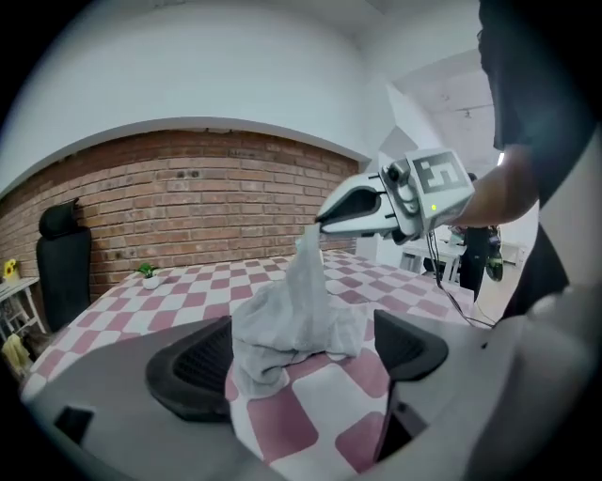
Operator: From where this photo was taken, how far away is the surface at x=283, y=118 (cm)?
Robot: 56.5cm
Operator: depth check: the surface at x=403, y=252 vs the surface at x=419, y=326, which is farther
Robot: the surface at x=403, y=252
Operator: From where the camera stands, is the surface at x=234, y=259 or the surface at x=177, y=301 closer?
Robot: the surface at x=177, y=301
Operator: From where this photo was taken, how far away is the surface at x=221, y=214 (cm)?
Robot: 64.2cm
